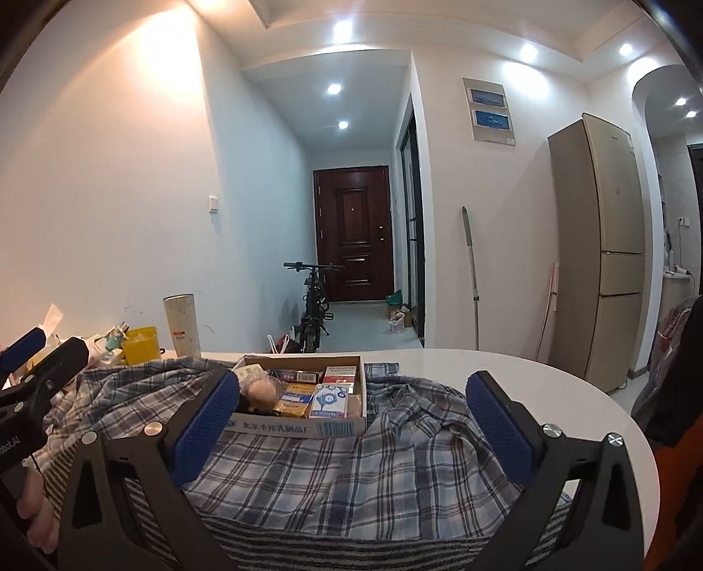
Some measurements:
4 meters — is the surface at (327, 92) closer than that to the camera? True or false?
True
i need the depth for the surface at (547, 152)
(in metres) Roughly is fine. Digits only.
1.3
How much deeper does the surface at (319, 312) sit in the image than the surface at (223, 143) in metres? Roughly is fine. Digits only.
1.2
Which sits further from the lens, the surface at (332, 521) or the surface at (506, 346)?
surface at (506, 346)
